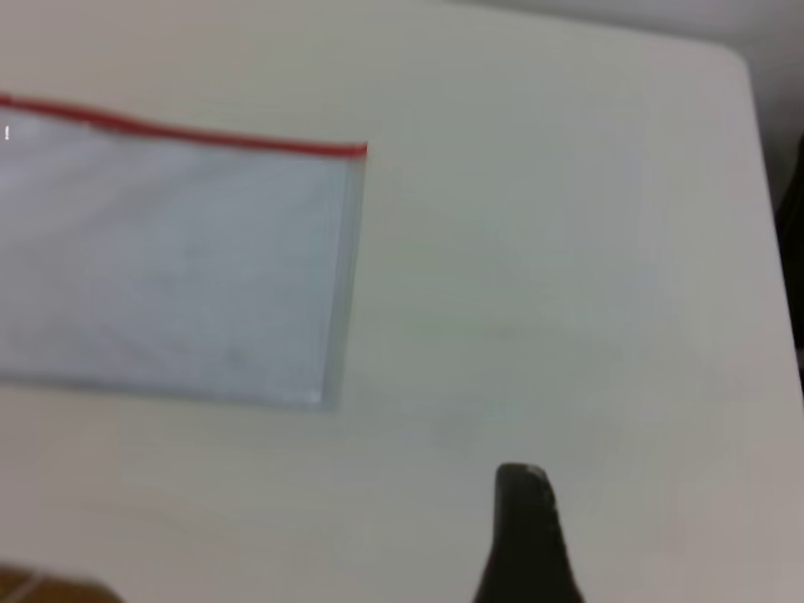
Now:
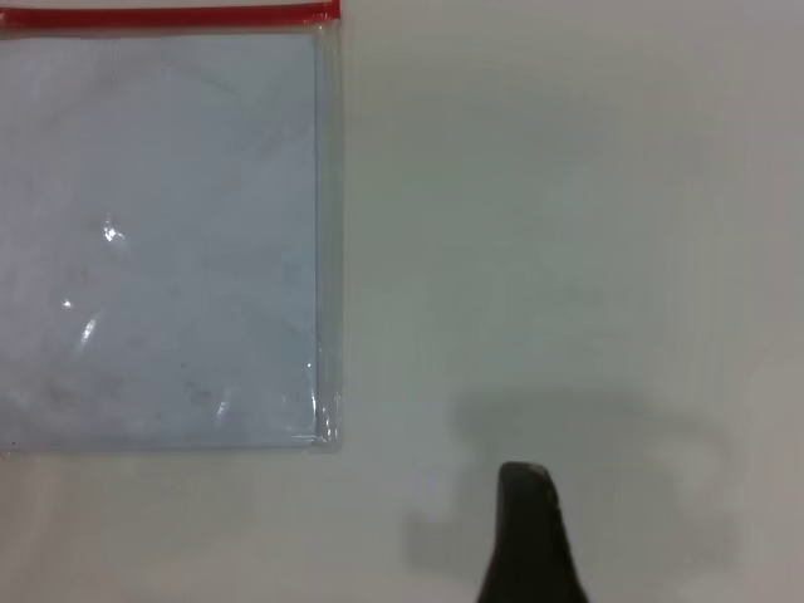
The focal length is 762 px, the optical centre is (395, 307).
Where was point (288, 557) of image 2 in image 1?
[289, 480]
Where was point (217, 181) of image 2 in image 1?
[272, 235]
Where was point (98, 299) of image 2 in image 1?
[175, 295]
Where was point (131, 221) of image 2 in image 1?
[207, 251]
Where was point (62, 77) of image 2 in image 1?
[176, 166]
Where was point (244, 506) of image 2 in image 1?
[259, 441]
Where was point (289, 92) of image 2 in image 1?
[328, 192]
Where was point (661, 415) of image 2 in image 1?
[574, 410]
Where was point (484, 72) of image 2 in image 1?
[458, 196]
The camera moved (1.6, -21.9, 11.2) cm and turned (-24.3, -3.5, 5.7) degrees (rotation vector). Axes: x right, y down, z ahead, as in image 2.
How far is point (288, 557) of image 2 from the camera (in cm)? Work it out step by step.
Match in image 1: (289, 480)
Lens distortion: small
With the camera's turn undone = (289, 480) rotated by (24.3, 3.5, -5.7) degrees = (339, 160)
Disparity in y = 160 − 557 = -397 px
Pixels from centre = 160 − 307 = -147 px
Depth = (focal length × move down − pixels from centre × move ahead) / disparity = (762 × (-21.9) − (-147) × 11.2) / (-397) = (-16687.8 − (-1646.4)) / (-397) = -15041.4 / (-397) = 37.9 cm
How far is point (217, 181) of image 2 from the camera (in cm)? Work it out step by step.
Match in image 1: (272, 235)
Lens distortion: small
With the camera's turn undone = (272, 235) rotated by (24.3, 3.5, -5.7) degrees = (281, -112)
Disparity in y = -112 − 181 = -293 px
Pixels from centre = -112 − 307 = -419 px
Depth = (focal length × move down − pixels from centre × move ahead) / disparity = (762 × (-21.9) − (-419) × 11.2) / (-293) = (-16687.8 − (-4692.8)) / (-293) = -11995 / (-293) = 40.9 cm
